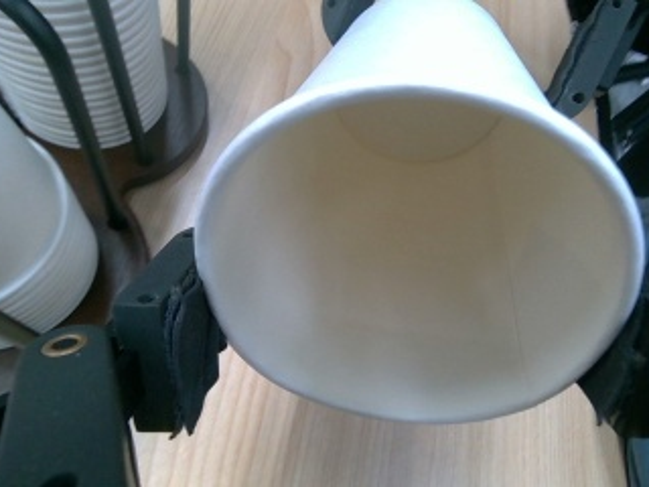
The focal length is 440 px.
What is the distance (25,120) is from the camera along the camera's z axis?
21.5 centimetres

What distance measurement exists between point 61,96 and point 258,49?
18.3cm

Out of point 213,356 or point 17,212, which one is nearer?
point 213,356

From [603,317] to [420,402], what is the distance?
0.036m

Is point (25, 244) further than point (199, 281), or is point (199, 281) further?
point (25, 244)

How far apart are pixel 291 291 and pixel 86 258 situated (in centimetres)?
13.1

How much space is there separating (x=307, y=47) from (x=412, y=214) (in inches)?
8.98

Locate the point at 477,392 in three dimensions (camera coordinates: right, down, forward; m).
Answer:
(0.029, 0.028, 0.082)

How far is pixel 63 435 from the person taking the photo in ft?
0.163

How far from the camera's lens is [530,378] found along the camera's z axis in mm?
78

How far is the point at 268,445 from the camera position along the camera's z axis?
200 mm

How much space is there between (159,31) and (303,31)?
0.418 feet

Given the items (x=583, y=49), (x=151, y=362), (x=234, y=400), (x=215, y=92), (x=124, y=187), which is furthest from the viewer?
(x=215, y=92)

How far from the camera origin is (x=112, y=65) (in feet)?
0.546

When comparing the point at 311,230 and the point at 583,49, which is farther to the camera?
the point at 583,49

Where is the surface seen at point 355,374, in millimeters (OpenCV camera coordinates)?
(6, 27, 89)

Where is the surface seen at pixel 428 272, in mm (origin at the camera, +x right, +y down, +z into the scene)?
(25, 7, 104)

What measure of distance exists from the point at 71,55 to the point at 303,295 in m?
0.149

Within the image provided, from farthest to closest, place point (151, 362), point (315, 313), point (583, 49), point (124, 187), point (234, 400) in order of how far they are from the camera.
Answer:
point (124, 187) → point (234, 400) → point (583, 49) → point (315, 313) → point (151, 362)

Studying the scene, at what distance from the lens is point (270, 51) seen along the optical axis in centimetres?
29.5

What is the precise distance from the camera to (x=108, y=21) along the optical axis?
0.151m

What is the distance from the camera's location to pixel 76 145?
0.726ft

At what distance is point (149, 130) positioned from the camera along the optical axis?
238 millimetres
